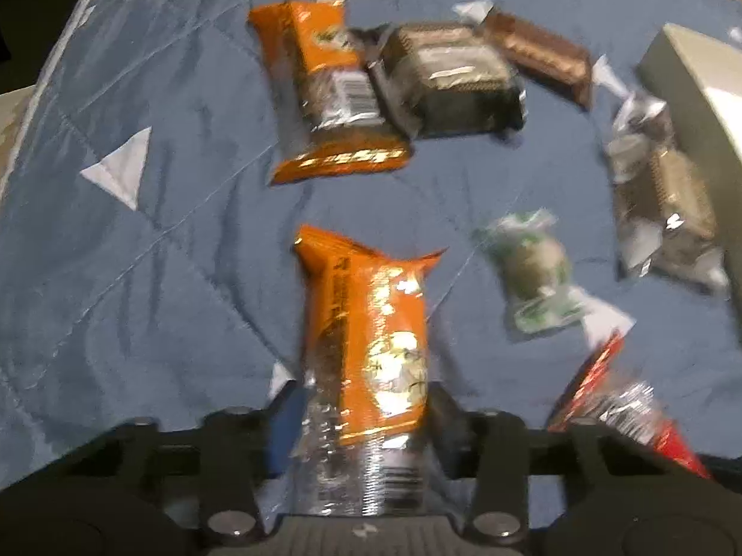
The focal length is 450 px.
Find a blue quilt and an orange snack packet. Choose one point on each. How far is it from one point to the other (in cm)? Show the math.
Blue quilt: pixel (149, 293), depth ≈ 16.6 cm
Orange snack packet: pixel (366, 298), depth ≈ 15.0 cm
Difference across the image ≈ 8.7 cm
Depth difference = 16.6 - 15.0 = 1.6 cm
Straight-line distance = √(difference across the image² + depth difference²) = √(8.7² + 1.6²) = 8.8 cm
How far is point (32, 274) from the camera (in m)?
0.163
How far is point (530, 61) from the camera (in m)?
0.245
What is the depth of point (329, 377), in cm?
14.0
